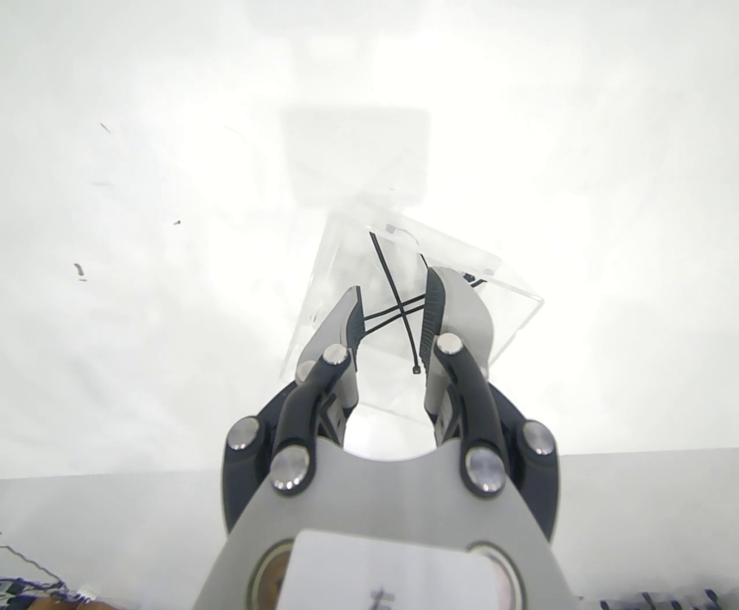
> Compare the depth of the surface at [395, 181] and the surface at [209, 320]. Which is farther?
The surface at [209, 320]
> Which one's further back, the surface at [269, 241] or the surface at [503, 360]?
The surface at [503, 360]
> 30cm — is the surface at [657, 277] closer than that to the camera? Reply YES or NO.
YES
